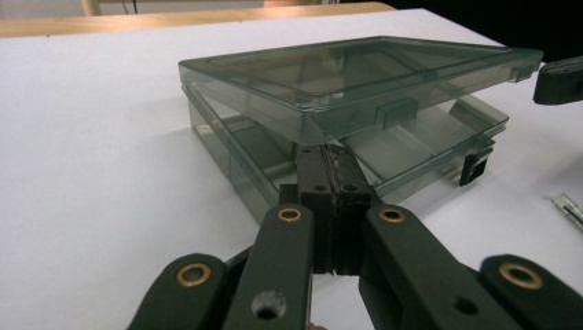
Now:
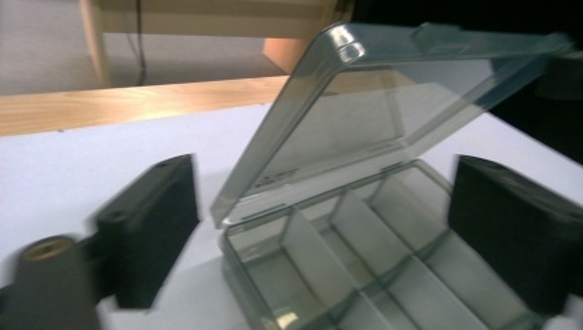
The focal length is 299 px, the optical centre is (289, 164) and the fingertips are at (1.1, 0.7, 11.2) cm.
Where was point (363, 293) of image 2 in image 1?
[308, 115]
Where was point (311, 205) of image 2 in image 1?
[276, 68]
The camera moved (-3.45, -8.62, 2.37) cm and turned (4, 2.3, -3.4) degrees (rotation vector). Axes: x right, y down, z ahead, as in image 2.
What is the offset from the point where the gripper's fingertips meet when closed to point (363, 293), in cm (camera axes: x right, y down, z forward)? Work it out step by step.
Same point in image 1: (308, 115)
Lens distortion: small
Corrected for the turn = (308, 115) rotated by (-4, -2.3, 3.4) degrees = (298, 137)
Parallax in y = 137 - 293 = -156 px
Pixels from centre = 137 - 164 = -27 px
Depth = (focal length × move down - pixels from centre × move ahead) / parallax = (299 × (-8.62) - (-27) × 2.37) / (-156) = (-2577.38 - (-63.99)) / (-156) = -2513.39 / (-156) = 16.1 cm
Right of the camera = (x - centre x) × depth / focal length = (363 - 289) × 16.1 / 299 = 4.0 cm
Down from the camera = (y - centre y) × depth / focal length = (293 - 164) × 16.1 / 299 = 6.9 cm
Offset = (right, down, depth) - fingertips = (4.0, 6.9, 16.1) - (1.1, 0.7, 11.2) = (2.9, 6.2, 4.9) cm
Would closing now pinch that exact spot? no
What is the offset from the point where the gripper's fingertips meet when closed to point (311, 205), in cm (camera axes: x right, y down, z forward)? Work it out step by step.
Same point in image 1: (276, 68)
Lens distortion: small
Corrected for the turn = (276, 68) rotated by (-4, -2.3, 3.4) degrees = (269, 89)
Parallax in y = 89 - 205 = -116 px
Pixels from centre = 89 - 164 = -75 px
Depth = (focal length × move down - pixels from centre × move ahead) / parallax = (299 × (-8.62) - (-75) × 2.37) / (-116) = (-2577.38 - (-177.75)) / (-116) = -2399.63 / (-116) = 20.7 cm
Right of the camera = (x - centre x) × depth / focal length = (311 - 289) × 20.7 / 299 = 1.5 cm
Down from the camera = (y - centre y) × depth / focal length = (205 - 164) × 20.7 / 299 = 2.8 cm
Offset = (right, down, depth) - fingertips = (1.5, 2.8, 20.7) - (1.1, 0.7, 11.2) = (0.4, 2.1, 9.5) cm
Would closing now pinch that exact spot? no
